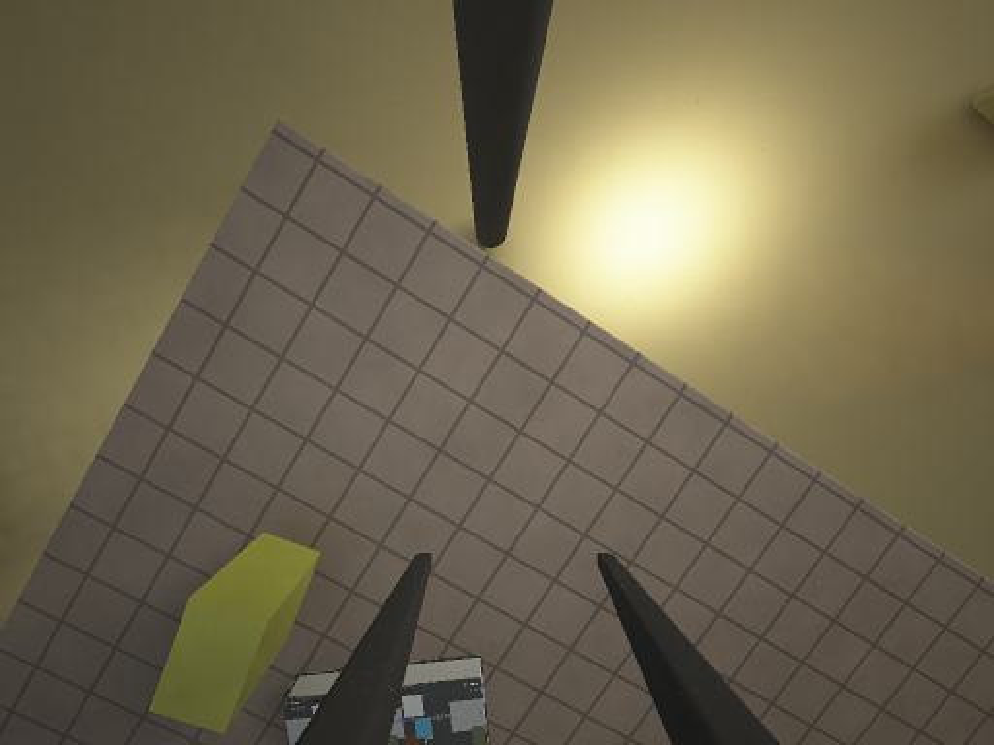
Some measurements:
the block at [233, 633] alignment move from the gripper's centerline (cm; positive means right and up)	-16.4, -8.2
fingertip-to-point [556, 600] lateral offset (cm; use signs: + is right)	+4.3
point [459, 247] left-right relation to gripper	left
point [748, 637] relative offset (hand frame) (cm; count right and up and forward as positive)	+20.8, -16.0, +13.1
